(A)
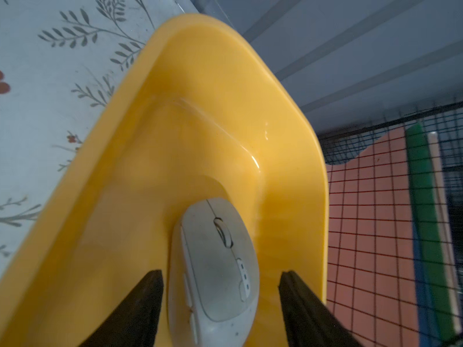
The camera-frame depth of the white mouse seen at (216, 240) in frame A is eleven centimetres.
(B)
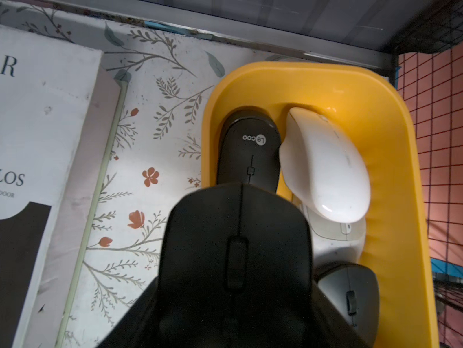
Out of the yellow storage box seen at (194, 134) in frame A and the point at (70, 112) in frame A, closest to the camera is the point at (70, 112) in frame A.
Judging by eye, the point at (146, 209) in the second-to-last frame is twelve centimetres from the camera.
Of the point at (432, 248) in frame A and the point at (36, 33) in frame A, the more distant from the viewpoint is the point at (432, 248) in frame A.
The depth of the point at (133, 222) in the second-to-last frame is eleven centimetres.
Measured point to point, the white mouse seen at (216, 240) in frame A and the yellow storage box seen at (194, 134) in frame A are eight centimetres apart.
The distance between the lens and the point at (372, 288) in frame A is seventeen centimetres.
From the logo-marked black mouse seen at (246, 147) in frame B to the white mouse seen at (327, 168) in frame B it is six centimetres.
